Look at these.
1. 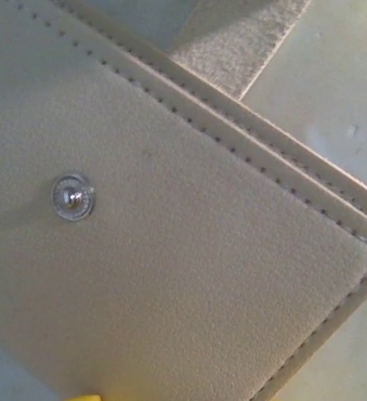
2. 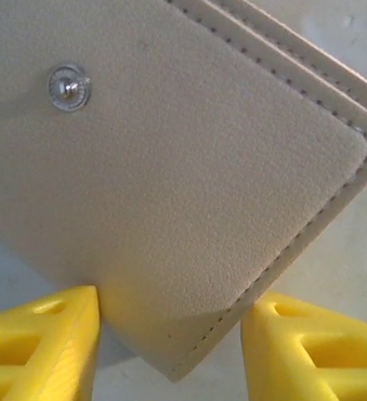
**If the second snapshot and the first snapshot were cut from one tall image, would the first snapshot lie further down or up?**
Up.

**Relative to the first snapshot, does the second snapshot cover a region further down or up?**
Down.

